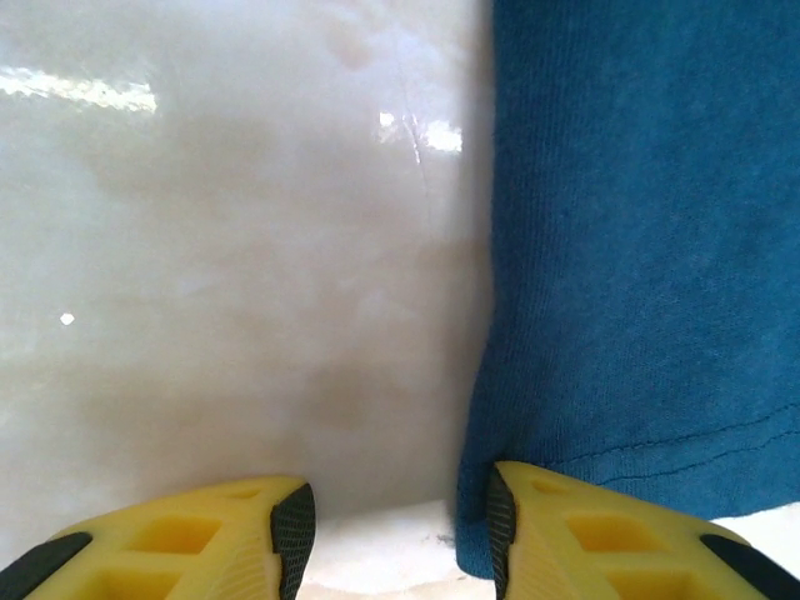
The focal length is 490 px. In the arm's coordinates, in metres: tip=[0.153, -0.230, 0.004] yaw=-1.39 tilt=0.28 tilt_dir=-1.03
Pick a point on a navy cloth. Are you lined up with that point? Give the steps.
Navy cloth: pixel (640, 374)
Where the gripper would land: (396, 483)
Offset right in the picture ≈ 0.047 m
Offset up in the picture ≈ 0.021 m
Picture right, in the arm's axes = (cos(yaw), sin(yaw)) = (cos(-1.39), sin(-1.39)) = (0.180, -0.984)
Picture up, in the arm's axes = (-sin(yaw), cos(yaw)) = (0.984, 0.180)
Move = offset right * picture right + offset up * picture up = 0.047 * (0.180, -0.984) + 0.021 * (0.984, 0.180) = (0.029, -0.042) m
Target = tip + move = (0.153, -0.230) + (0.029, -0.042) = (0.182, -0.272) m
Length of the move = sqrt(0.029^2 + (-0.042)^2) = 0.051 m
Lined up (within 0.02 m)? 0.051 >= 0.02, so no
